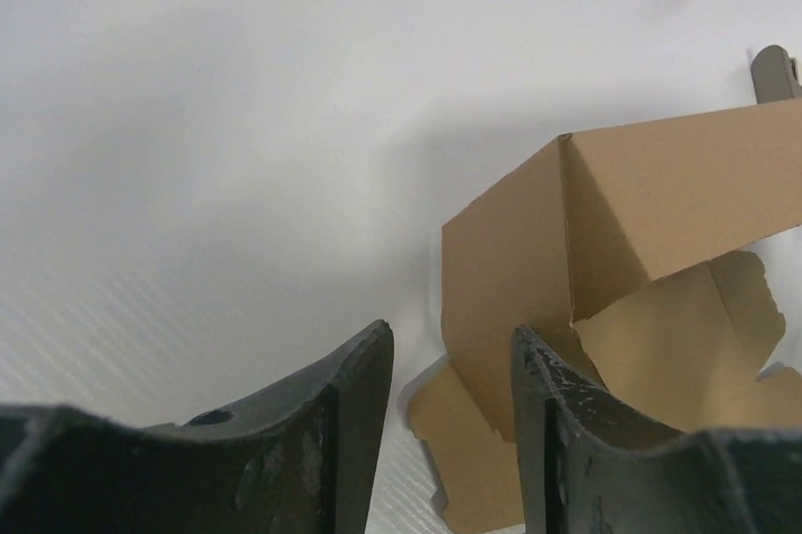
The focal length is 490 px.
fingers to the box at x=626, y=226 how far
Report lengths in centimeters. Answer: The distance separating the box at x=626, y=226 from the fingertips is 6.0 cm.
